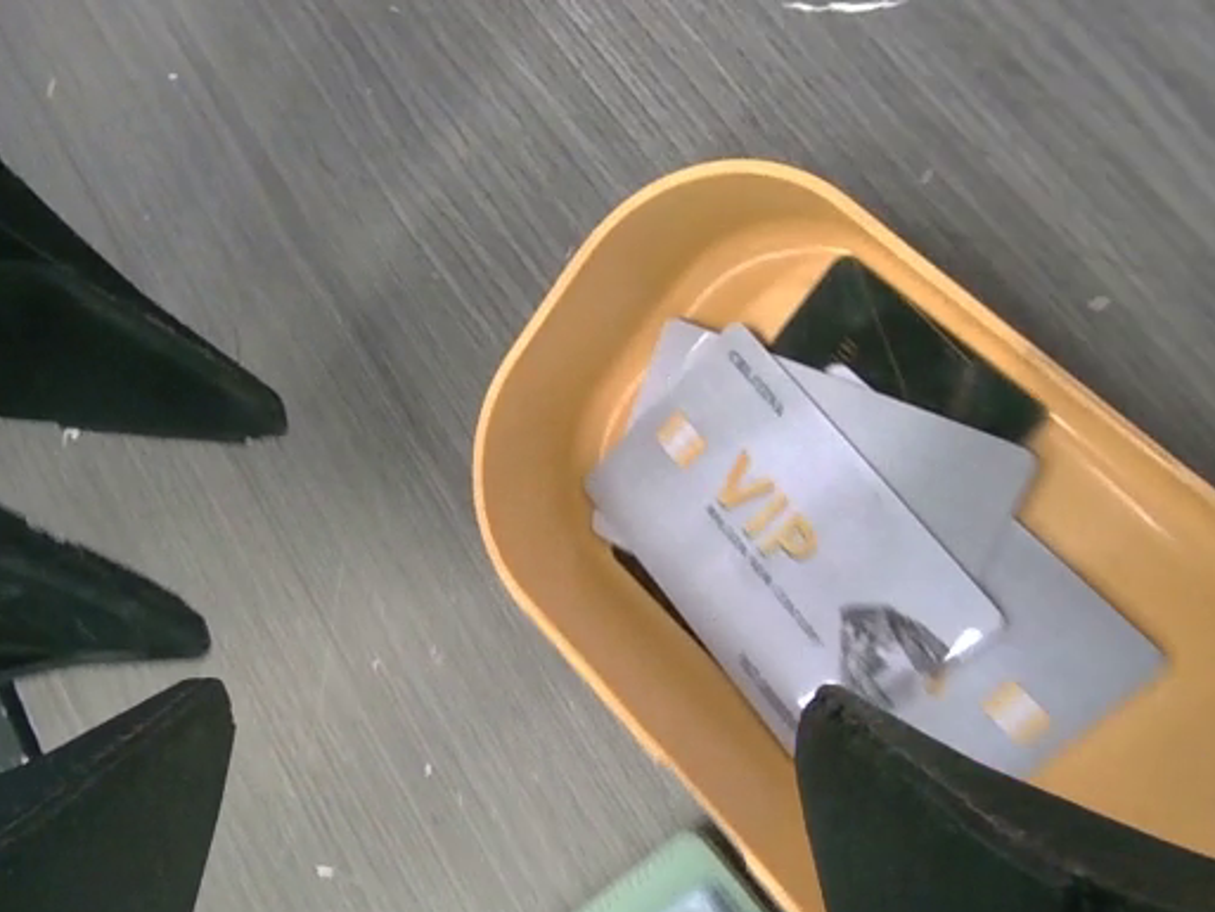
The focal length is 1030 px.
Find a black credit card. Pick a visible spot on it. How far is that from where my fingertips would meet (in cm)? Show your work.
Where the fingertips would meet: pixel (504, 706), depth: about 14.9 cm
Black credit card: pixel (853, 325), depth: about 21.1 cm
Forward = object depth - fingertip depth = 21.1 - 14.9 = 6.2 cm
Right of the fingertips: about 7.1 cm
Down from the fingertips: about -7.1 cm
Distance = sqrt(forward^2 + right^2 + down^2) = sqrt(6.2^2 + 7.1^2 + (-7.1)^2) = 11.8 cm
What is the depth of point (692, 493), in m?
0.232
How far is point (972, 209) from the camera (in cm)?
20.3
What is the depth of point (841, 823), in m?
0.128
